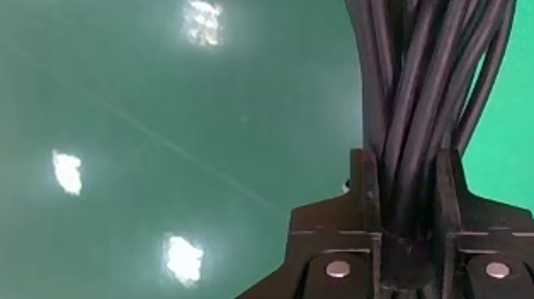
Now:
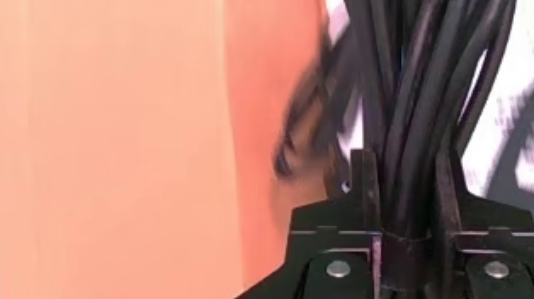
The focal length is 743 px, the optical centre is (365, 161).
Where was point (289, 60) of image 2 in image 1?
out of view
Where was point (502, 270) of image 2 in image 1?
on the gripper
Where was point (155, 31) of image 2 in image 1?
out of view
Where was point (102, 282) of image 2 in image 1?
out of view
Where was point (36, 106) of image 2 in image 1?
out of view
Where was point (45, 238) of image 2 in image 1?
out of view
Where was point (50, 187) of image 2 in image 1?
out of view
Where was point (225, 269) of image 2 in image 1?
out of view
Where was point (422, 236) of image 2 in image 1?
on the gripper
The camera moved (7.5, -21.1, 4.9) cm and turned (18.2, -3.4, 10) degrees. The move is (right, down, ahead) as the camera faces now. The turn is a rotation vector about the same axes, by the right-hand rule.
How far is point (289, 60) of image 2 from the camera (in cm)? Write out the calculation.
Same point in image 1: out of view, so can't triangulate
Depth ≈ 31.2 cm
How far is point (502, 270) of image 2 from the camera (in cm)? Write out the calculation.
Same point in image 1: it moves with the camera, so can't triangulate
Depth ≈ 12.3 cm
